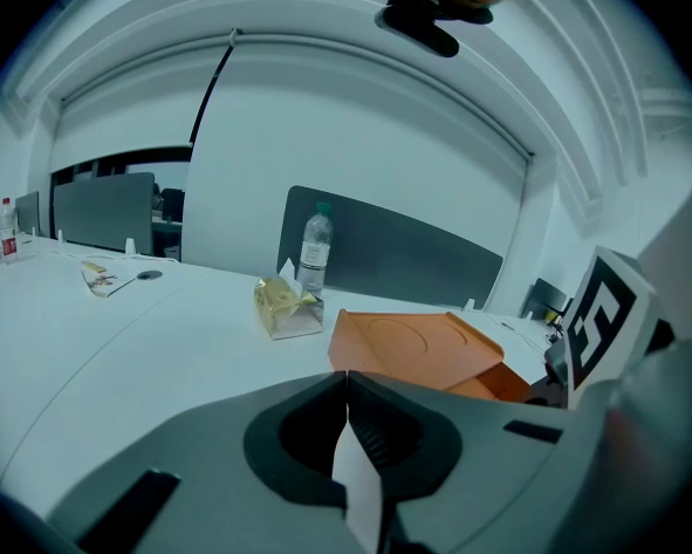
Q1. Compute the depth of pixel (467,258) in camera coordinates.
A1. 54.7cm

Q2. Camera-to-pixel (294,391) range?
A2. 7.5cm

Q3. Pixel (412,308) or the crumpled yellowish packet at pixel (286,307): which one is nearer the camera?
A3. the crumpled yellowish packet at pixel (286,307)

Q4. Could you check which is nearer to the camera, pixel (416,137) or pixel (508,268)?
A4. pixel (416,137)

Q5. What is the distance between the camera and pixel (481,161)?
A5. 70.2cm

